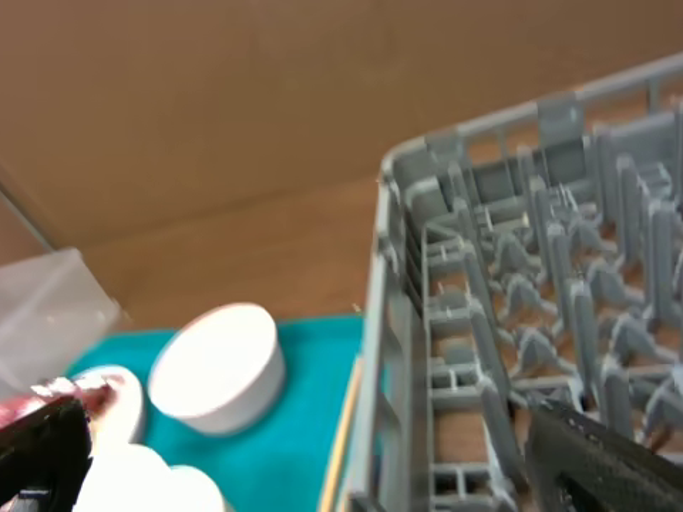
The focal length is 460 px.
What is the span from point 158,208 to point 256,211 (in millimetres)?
234

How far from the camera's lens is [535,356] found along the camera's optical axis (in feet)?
1.03

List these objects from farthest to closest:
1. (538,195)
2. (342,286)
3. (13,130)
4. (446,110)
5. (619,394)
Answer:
(13,130), (446,110), (342,286), (538,195), (619,394)

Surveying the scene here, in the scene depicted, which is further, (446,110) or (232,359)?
(446,110)

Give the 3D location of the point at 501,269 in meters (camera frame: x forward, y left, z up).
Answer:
(0.386, -0.129, -0.011)

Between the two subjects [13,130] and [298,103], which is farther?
[13,130]

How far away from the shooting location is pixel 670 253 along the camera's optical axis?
0.28 m

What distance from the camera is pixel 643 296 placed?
0.32 m

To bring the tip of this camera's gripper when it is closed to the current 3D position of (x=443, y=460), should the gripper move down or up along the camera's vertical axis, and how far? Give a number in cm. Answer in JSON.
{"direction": "down", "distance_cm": 9.4}

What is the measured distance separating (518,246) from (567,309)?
75 millimetres

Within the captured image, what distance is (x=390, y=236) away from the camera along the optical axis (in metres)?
0.34

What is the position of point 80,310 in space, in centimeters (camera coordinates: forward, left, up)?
(56.4, 33.4, -7.0)

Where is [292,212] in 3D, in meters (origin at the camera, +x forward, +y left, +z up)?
(0.661, 0.072, 0.062)

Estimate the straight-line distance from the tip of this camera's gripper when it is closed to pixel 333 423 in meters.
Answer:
0.27

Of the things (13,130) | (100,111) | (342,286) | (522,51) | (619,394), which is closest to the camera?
(619,394)

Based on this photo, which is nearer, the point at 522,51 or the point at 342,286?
the point at 342,286

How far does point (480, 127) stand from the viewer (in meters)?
0.41

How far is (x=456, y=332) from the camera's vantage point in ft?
1.22

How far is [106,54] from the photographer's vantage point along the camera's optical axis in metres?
0.65

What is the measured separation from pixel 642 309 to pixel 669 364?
0.05 m

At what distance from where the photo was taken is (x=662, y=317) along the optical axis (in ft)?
1.02

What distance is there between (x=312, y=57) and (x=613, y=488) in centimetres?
59.1

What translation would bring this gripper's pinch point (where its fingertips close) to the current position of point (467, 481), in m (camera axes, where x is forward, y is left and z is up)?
(0.177, -0.080, -0.096)

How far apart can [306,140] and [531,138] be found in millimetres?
331

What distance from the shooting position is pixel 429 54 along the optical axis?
551 mm

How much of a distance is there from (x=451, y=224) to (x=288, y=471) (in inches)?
10.59

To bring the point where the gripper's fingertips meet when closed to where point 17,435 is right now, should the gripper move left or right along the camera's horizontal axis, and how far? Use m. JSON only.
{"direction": "left", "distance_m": 0.045}
